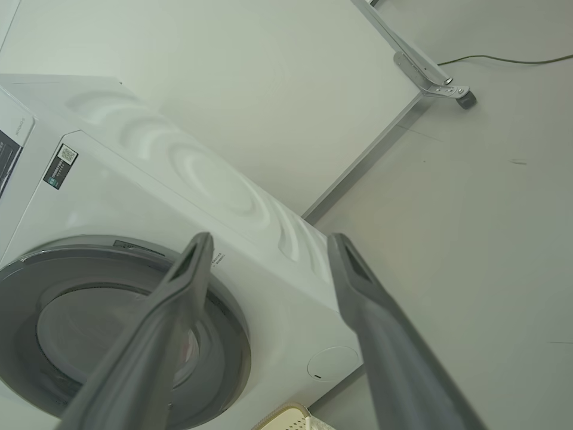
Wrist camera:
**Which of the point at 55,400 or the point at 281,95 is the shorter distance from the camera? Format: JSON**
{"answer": "point at 55,400"}

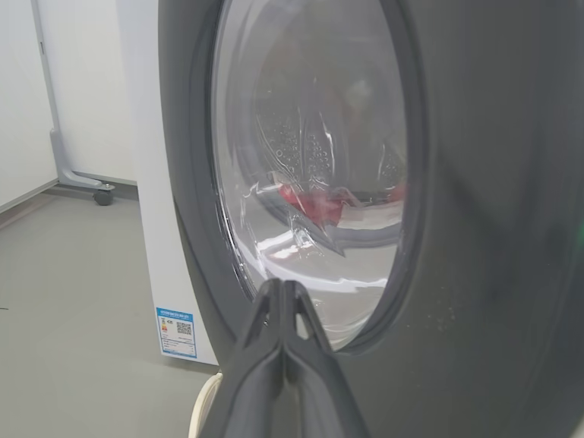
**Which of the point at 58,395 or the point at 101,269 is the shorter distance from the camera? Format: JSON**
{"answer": "point at 58,395"}

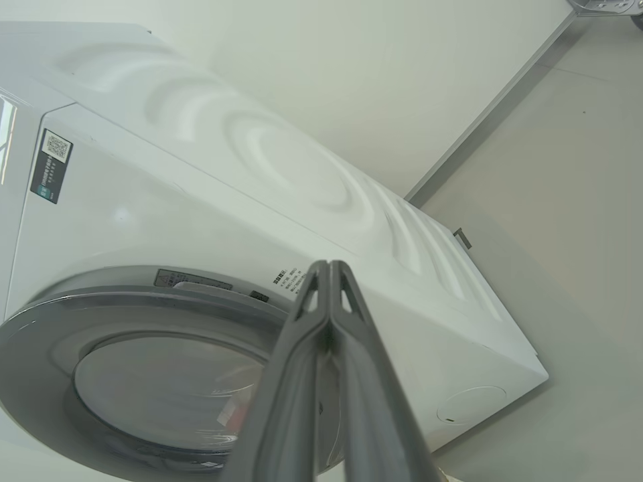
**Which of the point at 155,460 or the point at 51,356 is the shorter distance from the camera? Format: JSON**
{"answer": "point at 51,356"}

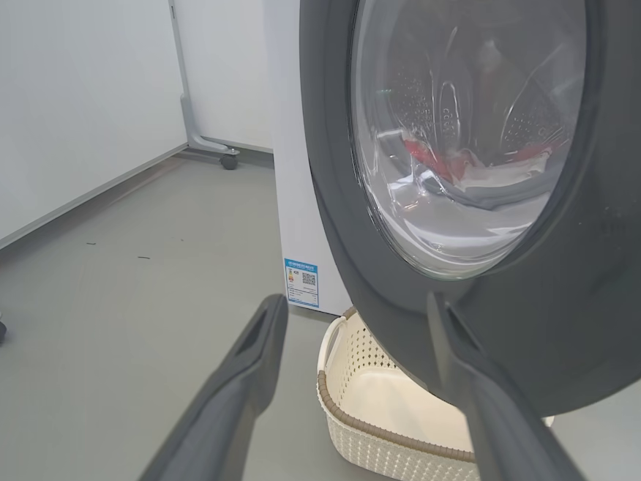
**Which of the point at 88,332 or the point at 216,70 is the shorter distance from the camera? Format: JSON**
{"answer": "point at 88,332"}

